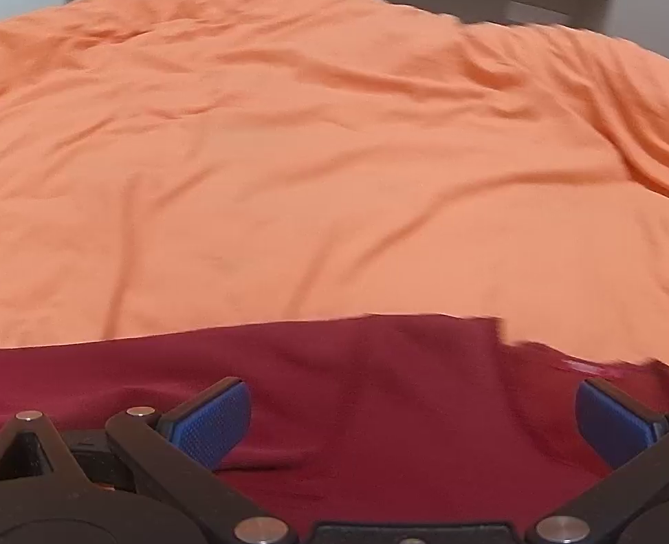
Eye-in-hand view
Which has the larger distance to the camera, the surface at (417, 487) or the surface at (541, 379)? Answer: the surface at (541, 379)
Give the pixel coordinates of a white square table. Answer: white square table not found
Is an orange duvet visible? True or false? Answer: true
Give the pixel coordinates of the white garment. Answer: no white garment in view
